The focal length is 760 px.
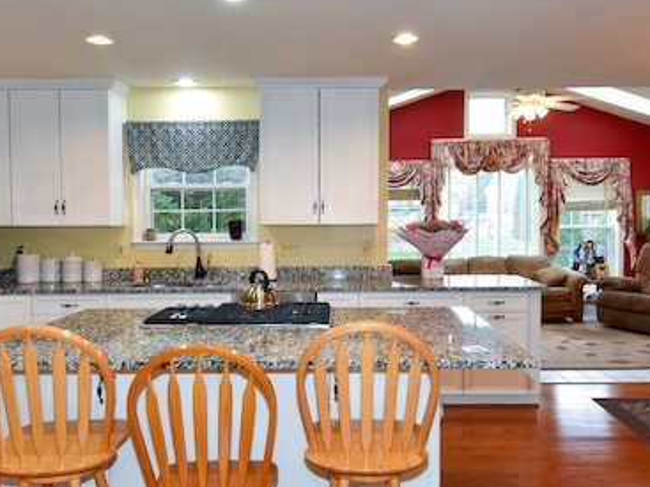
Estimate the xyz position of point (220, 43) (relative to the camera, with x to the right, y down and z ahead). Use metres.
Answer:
(-0.59, -1.12, 4.28)

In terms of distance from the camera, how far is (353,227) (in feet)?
18.9

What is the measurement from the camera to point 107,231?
5733 millimetres

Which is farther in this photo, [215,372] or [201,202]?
[201,202]

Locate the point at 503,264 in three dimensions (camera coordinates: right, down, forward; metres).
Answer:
(2.33, 0.28, 9.98)

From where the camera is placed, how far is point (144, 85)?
5.59 metres

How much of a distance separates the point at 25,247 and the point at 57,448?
12.6 ft

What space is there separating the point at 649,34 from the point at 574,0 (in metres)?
0.86

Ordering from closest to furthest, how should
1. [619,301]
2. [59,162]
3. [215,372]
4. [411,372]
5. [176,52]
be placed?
1. [411,372]
2. [215,372]
3. [176,52]
4. [59,162]
5. [619,301]

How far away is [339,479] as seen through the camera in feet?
7.27

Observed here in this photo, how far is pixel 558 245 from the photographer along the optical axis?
10560 millimetres

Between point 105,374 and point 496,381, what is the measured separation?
11.8 ft

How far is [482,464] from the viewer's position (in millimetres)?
3925

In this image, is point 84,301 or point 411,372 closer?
point 411,372

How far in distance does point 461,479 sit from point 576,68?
9.21ft

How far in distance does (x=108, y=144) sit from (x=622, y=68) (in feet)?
11.4

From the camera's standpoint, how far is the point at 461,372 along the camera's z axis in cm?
518

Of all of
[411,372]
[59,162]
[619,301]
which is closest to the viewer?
[411,372]

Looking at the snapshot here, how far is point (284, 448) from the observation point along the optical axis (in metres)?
2.79

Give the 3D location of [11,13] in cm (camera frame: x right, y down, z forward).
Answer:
(-150, -110, 363)

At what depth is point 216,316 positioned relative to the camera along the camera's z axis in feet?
10.8

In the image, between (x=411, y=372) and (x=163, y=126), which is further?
(x=163, y=126)

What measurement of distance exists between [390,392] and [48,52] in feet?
10.8
